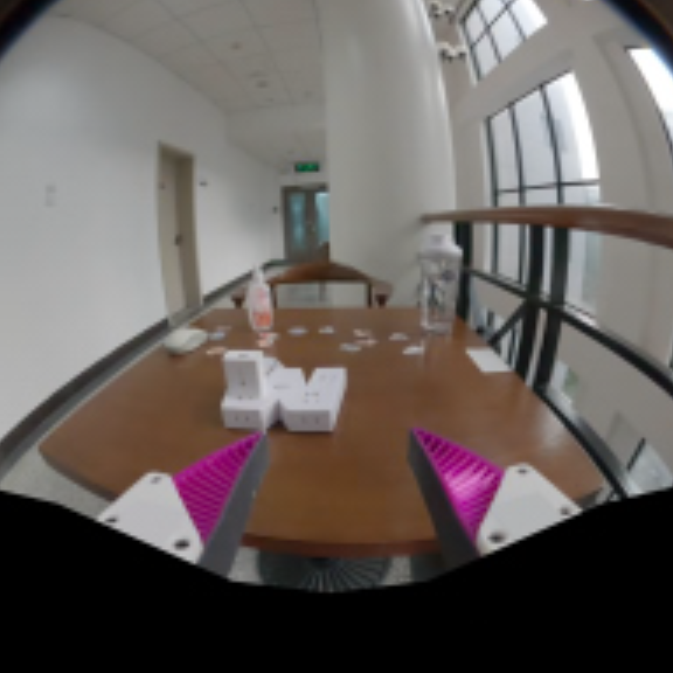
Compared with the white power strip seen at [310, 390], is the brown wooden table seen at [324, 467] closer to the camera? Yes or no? Yes.
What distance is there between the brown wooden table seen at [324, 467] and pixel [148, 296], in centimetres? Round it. That's roughly 313 centimetres.
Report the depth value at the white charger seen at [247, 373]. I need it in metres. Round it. Estimated at 0.34 metres.
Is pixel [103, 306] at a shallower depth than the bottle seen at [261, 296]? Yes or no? No.
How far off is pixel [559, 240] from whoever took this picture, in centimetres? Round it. It's about 49 centimetres away.
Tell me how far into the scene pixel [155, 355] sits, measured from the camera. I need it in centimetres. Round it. Its depth is about 55 centimetres.
